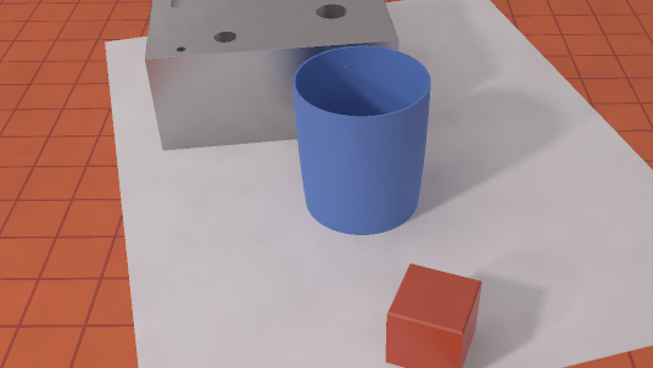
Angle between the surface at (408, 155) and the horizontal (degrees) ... 88
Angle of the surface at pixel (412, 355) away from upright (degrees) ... 0
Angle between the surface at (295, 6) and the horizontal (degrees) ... 0
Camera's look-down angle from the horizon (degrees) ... 38
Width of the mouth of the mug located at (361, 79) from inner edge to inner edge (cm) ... 8
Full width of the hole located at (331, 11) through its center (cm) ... 2
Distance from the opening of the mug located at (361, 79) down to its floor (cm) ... 8
